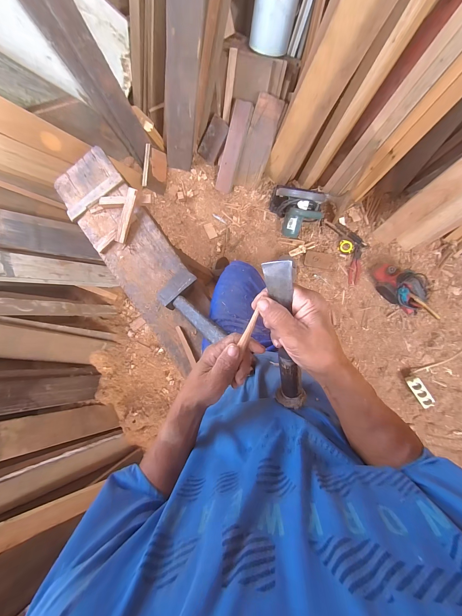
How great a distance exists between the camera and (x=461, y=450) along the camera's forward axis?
1150mm

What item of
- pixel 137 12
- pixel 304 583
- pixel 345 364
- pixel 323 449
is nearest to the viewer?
pixel 304 583

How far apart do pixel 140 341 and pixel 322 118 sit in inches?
47.38

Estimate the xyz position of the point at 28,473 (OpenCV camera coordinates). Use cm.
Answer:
(-60.0, 49.5, 69.0)

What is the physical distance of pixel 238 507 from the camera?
0.226 meters

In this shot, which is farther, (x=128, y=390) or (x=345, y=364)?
(x=128, y=390)

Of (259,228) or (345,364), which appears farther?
(259,228)

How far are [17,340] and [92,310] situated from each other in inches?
11.52

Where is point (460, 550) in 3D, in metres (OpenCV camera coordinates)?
(0.178, 0.189, 0.182)

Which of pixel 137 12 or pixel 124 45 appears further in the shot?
pixel 124 45

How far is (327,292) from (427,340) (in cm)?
51.4

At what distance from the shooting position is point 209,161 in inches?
50.36

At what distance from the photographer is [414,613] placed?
0.149 meters

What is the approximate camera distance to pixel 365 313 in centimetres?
120.8

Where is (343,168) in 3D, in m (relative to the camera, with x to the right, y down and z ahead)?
(0.498, -0.608, 1.087)

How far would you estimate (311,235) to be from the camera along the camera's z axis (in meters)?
1.248

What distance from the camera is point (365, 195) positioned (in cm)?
123.3

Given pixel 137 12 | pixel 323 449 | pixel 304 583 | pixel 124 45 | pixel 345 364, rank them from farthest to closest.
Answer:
1. pixel 124 45
2. pixel 137 12
3. pixel 323 449
4. pixel 345 364
5. pixel 304 583

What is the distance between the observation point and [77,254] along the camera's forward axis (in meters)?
1.059

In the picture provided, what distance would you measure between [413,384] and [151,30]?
188.2cm

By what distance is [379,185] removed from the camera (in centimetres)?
120.4

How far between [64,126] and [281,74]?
94.7 cm

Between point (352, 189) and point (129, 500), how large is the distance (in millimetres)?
1291
